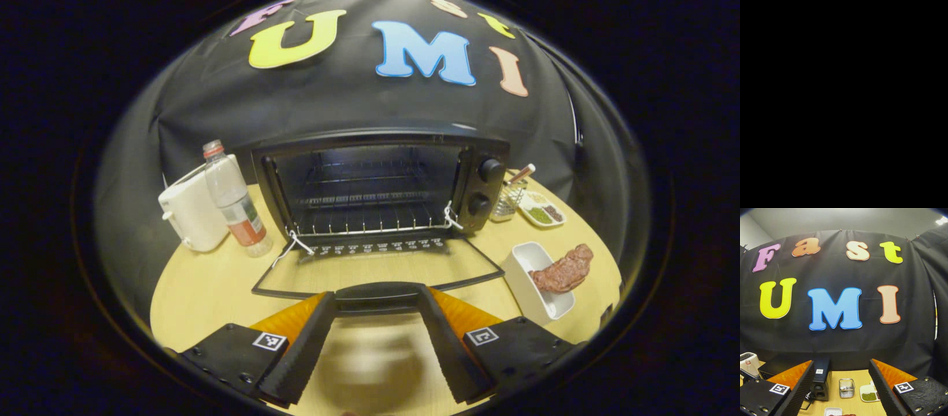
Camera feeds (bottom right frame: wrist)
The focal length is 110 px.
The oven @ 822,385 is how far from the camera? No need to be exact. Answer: around 12 in
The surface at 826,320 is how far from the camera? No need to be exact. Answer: around 25 in
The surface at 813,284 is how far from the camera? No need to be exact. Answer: around 25 in
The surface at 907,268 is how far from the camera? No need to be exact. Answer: around 27 in
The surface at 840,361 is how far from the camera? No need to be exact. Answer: around 24 in
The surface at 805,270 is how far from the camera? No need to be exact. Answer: around 25 in
